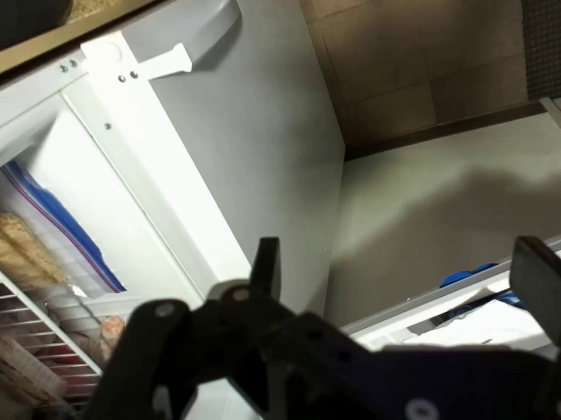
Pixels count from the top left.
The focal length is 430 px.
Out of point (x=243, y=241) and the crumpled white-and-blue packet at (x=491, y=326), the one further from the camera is point (x=243, y=241).
